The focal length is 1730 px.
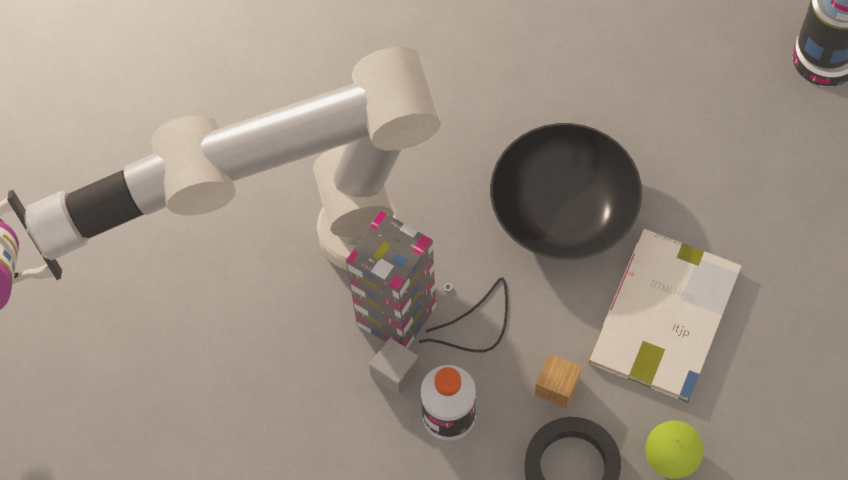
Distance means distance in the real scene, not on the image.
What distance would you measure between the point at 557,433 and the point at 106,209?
578mm

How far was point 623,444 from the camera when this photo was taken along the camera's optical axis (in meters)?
2.032

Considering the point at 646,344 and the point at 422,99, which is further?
the point at 646,344

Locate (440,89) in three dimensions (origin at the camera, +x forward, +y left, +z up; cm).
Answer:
(222.8, -2.1, 19.4)

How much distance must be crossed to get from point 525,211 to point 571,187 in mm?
67

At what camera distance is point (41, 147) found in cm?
220.9

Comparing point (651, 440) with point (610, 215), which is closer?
point (651, 440)

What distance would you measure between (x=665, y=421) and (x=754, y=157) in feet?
1.214

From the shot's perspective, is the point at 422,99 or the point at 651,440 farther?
the point at 651,440

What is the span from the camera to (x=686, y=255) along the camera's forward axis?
211.0 centimetres

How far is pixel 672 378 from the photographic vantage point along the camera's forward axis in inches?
80.58

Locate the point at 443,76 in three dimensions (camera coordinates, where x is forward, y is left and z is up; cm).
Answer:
(223.6, -2.5, 21.1)

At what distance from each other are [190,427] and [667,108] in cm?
72.3

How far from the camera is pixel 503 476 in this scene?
2019 millimetres

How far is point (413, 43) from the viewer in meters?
2.257

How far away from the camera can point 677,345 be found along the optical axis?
206.3 cm

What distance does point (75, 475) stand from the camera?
6.669 ft
